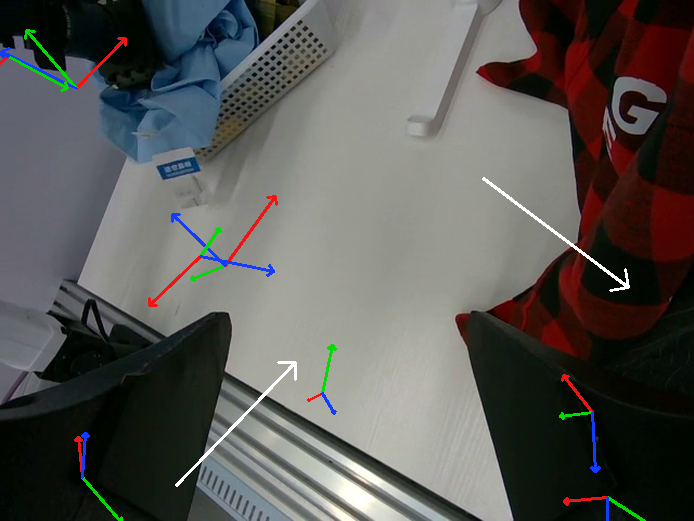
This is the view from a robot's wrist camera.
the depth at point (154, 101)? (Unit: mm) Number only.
487
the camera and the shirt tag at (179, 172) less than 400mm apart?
no
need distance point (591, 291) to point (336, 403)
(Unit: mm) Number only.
313
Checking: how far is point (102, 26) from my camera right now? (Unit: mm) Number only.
430
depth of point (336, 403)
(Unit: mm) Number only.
453
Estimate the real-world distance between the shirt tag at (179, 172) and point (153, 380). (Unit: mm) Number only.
502
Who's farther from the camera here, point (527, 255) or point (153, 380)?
point (527, 255)
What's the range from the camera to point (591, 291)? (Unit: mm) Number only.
204
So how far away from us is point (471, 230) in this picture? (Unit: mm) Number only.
425
